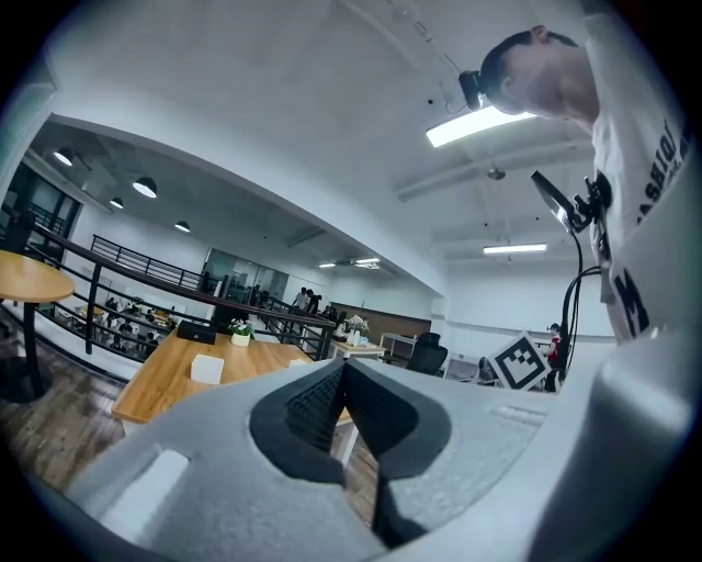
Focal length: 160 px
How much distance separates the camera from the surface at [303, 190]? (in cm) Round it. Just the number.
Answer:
179
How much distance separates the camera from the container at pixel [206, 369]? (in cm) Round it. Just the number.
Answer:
53
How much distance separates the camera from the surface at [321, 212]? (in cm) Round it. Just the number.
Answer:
194
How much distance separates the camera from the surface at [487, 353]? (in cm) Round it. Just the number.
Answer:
332
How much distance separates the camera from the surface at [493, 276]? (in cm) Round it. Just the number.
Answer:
365
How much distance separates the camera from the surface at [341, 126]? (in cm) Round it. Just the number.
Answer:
197
